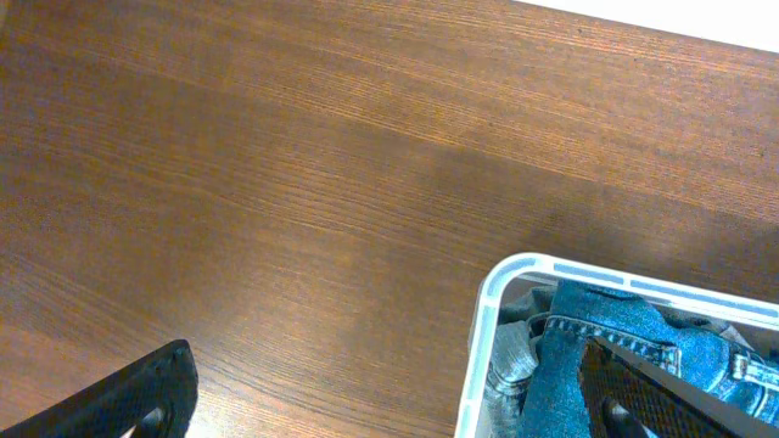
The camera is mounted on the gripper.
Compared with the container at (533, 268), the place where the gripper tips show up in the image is lower.
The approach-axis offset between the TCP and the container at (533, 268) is 11.5 centimeters.
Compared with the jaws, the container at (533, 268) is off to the right.
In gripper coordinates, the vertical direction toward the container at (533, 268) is down.
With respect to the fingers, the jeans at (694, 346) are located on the right.
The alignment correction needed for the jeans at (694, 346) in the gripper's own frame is 17.6 centimeters to the right and 9.3 centimeters down.
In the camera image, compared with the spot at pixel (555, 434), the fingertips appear higher.
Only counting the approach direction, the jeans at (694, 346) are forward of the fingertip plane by 10.1 centimeters.
